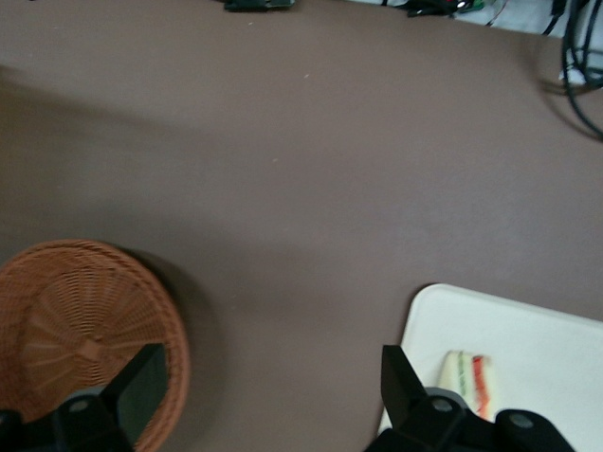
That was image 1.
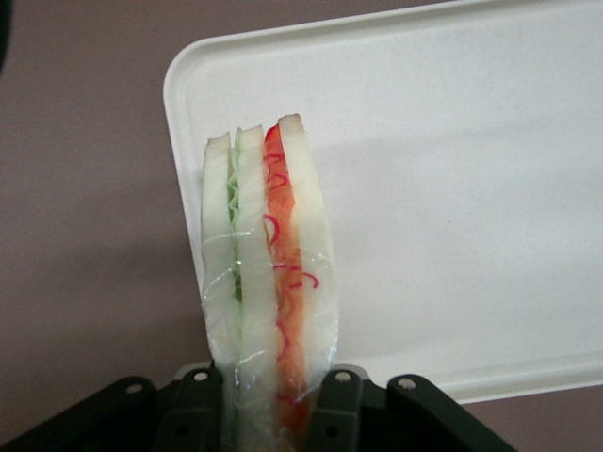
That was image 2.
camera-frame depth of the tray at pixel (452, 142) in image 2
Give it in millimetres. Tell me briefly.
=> 245 mm or so.
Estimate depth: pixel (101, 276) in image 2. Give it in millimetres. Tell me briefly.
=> 257 mm.
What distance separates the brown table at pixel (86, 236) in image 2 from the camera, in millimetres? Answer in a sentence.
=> I'd say 253 mm.
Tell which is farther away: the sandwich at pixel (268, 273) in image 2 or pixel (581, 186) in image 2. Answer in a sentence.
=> It's pixel (581, 186) in image 2.
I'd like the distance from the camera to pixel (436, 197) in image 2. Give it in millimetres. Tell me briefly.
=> Approximately 250 mm.
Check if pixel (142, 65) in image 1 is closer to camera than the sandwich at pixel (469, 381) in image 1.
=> No
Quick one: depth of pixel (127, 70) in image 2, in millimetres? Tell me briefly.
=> About 239 mm from the camera.
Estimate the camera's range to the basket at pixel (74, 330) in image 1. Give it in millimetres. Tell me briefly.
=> 485 mm from the camera.
